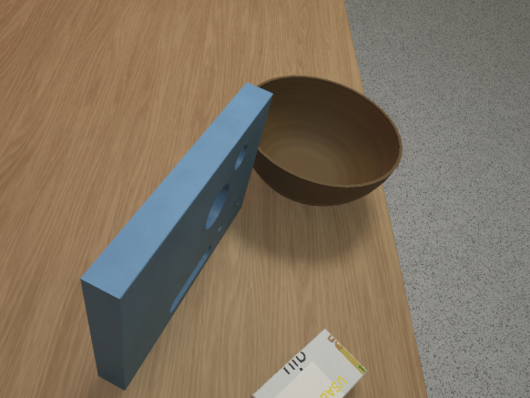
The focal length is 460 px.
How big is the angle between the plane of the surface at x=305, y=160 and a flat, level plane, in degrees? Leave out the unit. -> 0
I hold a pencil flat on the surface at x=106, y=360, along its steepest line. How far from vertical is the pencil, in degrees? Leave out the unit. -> 0
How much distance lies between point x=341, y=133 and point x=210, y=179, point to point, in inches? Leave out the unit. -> 10.9
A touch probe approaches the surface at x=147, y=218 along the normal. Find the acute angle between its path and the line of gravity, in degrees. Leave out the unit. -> 0
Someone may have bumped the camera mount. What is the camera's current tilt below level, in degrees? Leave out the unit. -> 47
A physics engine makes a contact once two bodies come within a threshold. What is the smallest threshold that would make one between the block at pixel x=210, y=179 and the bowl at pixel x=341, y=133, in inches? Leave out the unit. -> 0.3
